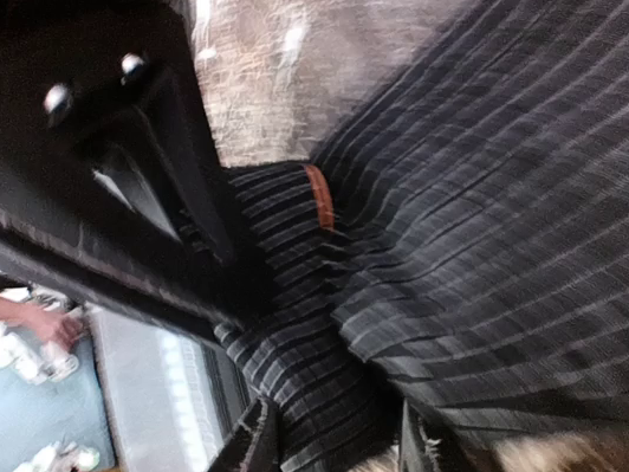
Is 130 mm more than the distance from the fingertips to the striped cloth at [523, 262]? Yes
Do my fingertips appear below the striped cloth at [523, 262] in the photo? Yes
